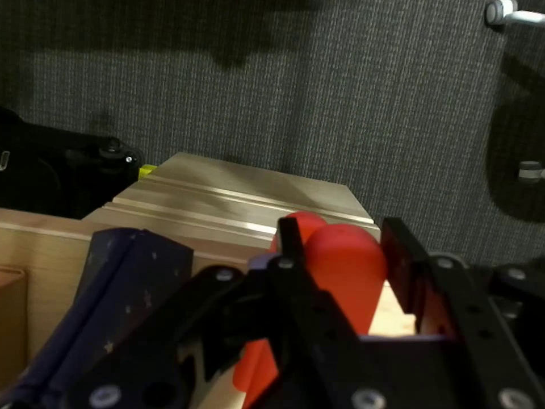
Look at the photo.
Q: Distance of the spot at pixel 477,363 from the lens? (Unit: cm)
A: 7.8 cm
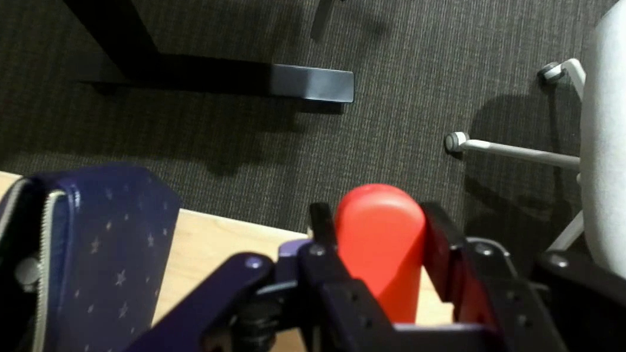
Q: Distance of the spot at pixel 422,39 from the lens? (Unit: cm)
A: 118.2 cm
